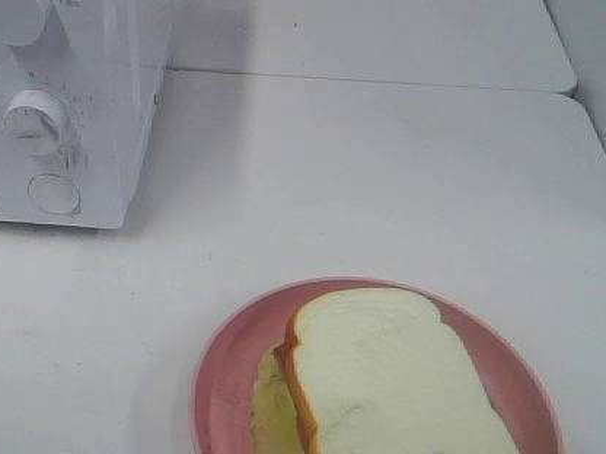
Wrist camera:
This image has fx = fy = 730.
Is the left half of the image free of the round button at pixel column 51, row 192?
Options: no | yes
no
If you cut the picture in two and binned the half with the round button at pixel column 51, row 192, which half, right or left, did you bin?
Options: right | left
left
